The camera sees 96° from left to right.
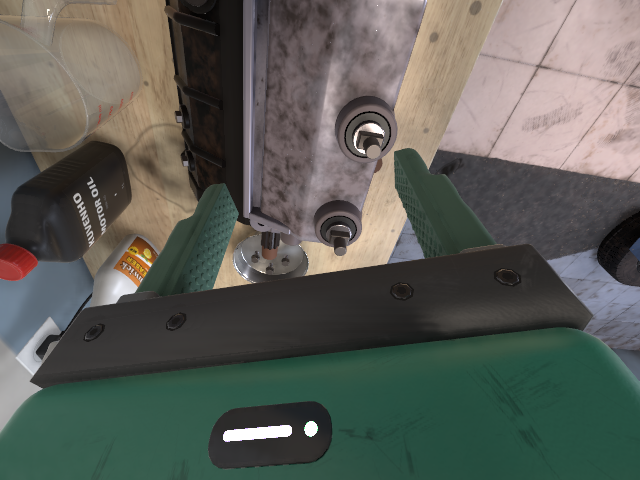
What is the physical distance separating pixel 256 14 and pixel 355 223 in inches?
7.35

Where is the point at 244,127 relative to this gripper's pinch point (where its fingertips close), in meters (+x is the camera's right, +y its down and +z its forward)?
(-0.065, -0.075, 0.117)

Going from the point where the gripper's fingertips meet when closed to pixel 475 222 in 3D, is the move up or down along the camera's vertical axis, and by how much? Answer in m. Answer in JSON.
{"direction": "down", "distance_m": 0.023}

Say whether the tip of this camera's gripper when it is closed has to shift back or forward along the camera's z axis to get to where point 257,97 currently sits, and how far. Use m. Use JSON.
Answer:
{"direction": "forward", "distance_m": 0.112}

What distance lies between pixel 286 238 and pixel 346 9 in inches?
8.49

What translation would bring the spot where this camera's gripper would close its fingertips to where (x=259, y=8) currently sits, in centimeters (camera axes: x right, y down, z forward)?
(-4.2, -14.9, 7.2)

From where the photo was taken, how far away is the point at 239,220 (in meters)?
0.365

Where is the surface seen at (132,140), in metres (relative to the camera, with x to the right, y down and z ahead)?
(-0.295, -0.157, 0.456)

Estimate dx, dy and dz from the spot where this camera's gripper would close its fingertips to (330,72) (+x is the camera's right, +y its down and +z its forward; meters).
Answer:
(0.012, -0.094, 0.063)

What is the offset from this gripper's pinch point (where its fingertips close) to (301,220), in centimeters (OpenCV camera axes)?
(-1.4, 0.9, 15.0)

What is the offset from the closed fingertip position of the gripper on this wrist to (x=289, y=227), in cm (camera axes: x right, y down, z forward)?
(-2.9, 1.5, 16.7)

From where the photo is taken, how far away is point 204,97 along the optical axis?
11.13 inches

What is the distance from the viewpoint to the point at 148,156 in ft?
1.552

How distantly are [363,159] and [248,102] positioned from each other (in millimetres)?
113

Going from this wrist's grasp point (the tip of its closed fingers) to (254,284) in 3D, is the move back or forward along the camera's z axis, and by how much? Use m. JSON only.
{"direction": "back", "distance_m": 0.080}

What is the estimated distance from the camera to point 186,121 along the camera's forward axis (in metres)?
0.323

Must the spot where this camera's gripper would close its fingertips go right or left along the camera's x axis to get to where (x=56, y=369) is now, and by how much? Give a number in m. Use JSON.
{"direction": "left", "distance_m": 0.052}

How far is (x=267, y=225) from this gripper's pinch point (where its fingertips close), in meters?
0.185

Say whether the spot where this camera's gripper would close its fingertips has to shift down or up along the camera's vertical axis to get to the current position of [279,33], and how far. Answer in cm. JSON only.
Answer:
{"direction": "up", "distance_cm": 12.8}

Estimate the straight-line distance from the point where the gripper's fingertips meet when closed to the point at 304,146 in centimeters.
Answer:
11.9
